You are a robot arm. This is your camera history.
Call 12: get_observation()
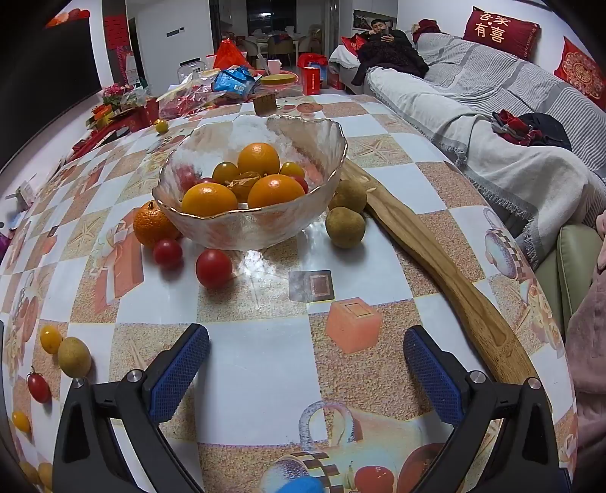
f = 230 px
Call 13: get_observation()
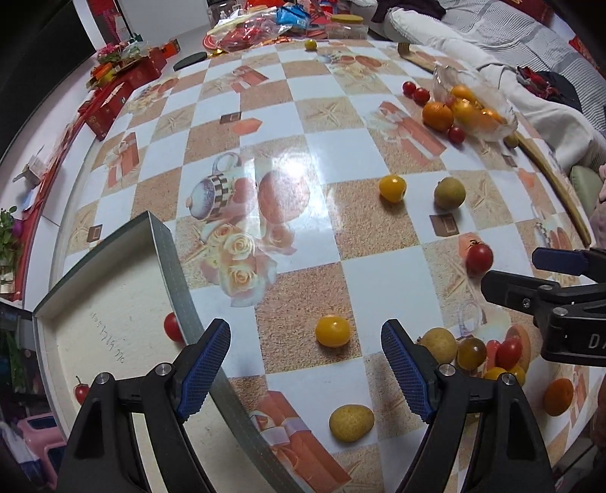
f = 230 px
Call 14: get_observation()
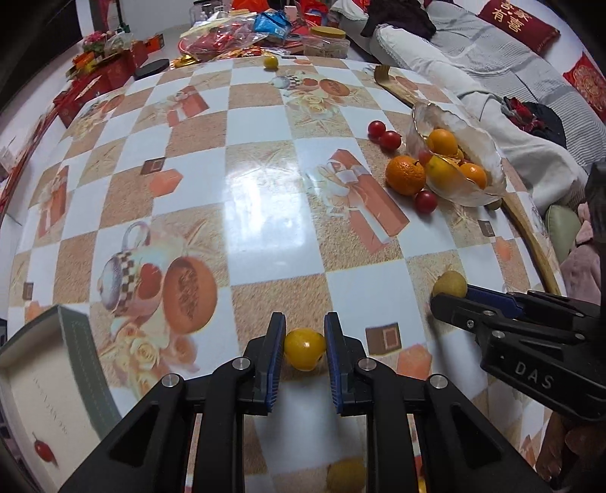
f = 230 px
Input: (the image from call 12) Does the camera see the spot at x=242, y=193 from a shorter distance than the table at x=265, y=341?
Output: no
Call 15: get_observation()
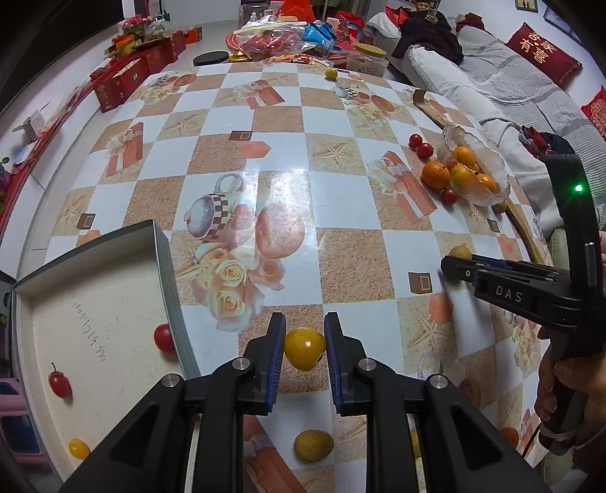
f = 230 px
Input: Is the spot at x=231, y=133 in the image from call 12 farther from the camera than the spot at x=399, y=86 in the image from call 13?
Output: no
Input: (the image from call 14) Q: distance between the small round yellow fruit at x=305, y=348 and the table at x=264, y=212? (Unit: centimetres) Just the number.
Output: 10.4
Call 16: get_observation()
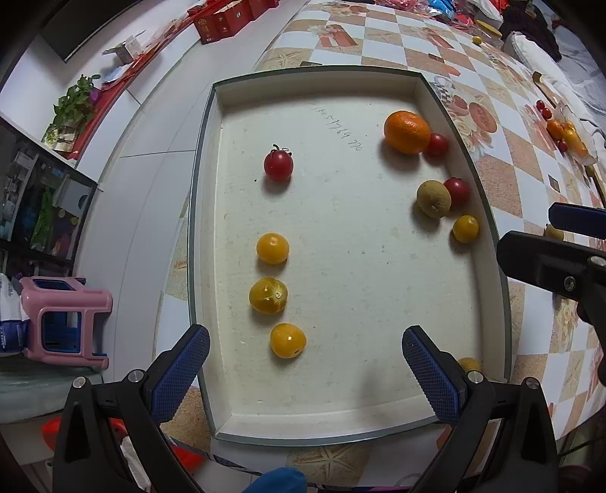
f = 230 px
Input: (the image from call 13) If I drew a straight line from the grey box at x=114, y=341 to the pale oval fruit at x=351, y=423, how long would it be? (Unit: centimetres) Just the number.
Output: 19.1
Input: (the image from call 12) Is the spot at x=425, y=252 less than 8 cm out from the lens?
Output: no
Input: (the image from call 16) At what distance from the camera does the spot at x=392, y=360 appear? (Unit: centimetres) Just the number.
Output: 14.3
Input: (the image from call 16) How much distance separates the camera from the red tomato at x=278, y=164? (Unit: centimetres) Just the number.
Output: 15.5
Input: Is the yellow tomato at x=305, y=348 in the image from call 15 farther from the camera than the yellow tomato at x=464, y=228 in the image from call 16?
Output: no
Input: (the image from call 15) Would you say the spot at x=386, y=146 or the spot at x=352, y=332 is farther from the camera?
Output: spot at x=386, y=146
